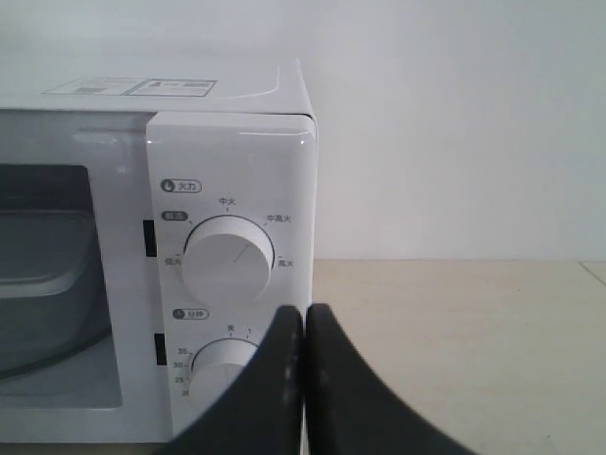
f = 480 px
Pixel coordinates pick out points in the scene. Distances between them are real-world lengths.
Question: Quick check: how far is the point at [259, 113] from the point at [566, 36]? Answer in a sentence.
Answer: I'd say 43.5 cm.

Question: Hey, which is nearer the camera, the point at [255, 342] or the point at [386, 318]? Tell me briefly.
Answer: The point at [255, 342], I think.

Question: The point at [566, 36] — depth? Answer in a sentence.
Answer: The point at [566, 36] sits about 51.8 cm away.

